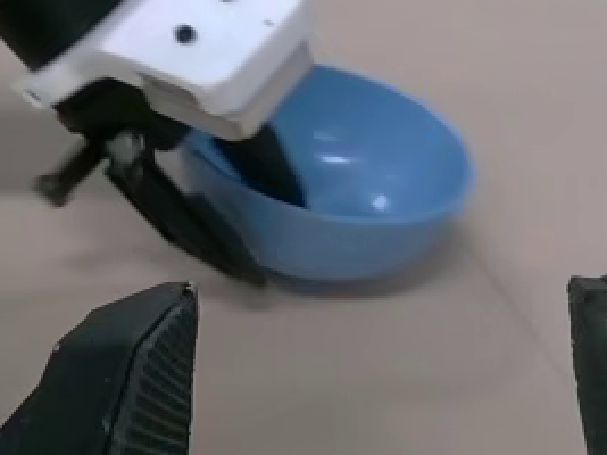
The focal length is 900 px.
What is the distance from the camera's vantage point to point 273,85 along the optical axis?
294 millimetres

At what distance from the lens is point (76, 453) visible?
0.216 ft

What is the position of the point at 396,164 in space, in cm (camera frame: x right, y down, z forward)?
(4.4, -3.0, 42.5)

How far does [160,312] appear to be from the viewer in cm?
8.6

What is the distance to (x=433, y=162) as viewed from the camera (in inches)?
16.35

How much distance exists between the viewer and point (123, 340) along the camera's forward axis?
0.079 m

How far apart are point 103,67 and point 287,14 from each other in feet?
0.206

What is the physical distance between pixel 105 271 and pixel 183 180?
1.89 inches

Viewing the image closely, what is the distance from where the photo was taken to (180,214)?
0.333 meters

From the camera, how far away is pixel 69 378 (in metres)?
0.074

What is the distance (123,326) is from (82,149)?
264mm

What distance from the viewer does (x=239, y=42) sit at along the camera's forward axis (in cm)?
28.4

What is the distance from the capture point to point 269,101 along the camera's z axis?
0.294 metres

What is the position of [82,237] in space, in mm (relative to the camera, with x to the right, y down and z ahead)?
(-91, 4, 372)

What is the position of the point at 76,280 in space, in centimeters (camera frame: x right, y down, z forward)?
(-9.0, 2.1, 35.4)

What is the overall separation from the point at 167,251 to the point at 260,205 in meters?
0.055
